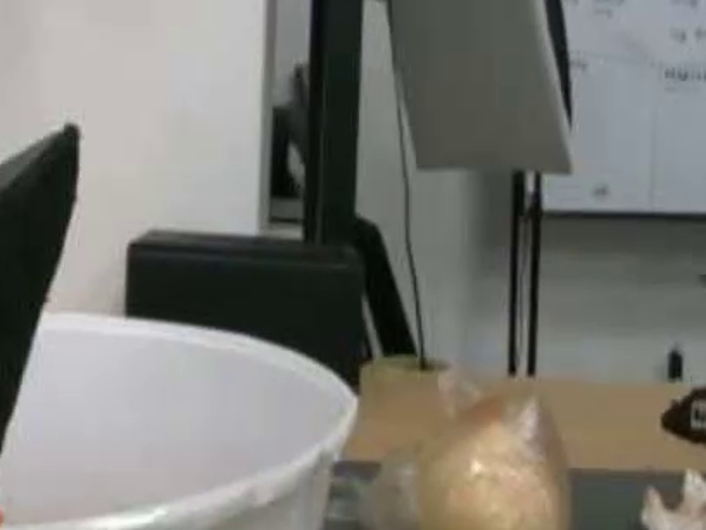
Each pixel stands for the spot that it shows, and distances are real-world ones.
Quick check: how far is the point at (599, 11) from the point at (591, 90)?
roughly 210 mm
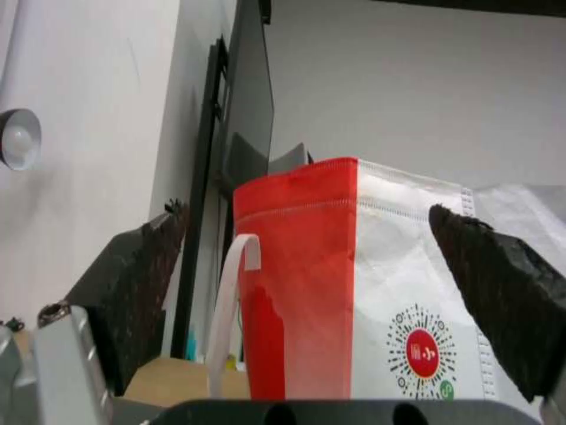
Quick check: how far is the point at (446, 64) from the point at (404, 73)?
roughly 478 mm
